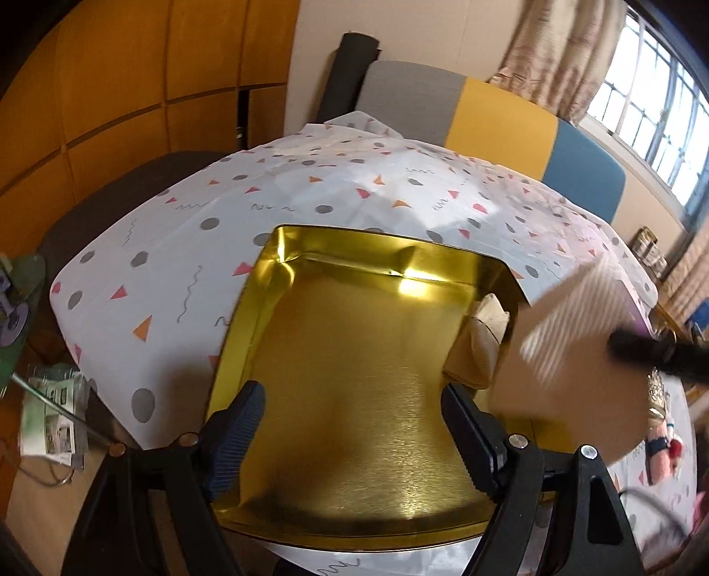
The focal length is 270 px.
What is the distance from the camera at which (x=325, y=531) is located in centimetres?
13.9

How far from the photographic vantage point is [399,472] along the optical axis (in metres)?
0.175

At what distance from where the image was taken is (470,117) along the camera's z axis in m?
0.721

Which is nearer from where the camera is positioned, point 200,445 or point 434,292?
point 200,445

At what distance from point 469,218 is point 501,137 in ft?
1.924

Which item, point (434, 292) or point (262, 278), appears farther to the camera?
point (434, 292)

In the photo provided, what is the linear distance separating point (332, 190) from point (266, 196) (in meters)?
0.113

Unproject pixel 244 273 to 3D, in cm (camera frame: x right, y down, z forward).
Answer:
(-12.3, -4.2, 29.3)

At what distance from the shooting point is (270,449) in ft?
0.572

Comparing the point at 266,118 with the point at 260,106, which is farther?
the point at 266,118

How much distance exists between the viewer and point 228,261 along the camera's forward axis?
0.302m

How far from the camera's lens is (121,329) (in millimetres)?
213

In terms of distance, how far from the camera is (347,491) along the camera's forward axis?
0.161m

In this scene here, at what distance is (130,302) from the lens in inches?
9.32

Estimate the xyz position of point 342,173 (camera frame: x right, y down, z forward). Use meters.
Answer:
(-0.018, -0.258, 0.472)

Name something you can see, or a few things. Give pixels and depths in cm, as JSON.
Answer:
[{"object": "gold tin", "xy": [355, 355], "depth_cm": 23.8}]

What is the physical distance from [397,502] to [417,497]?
0.016 metres

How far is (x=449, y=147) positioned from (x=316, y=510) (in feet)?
3.441
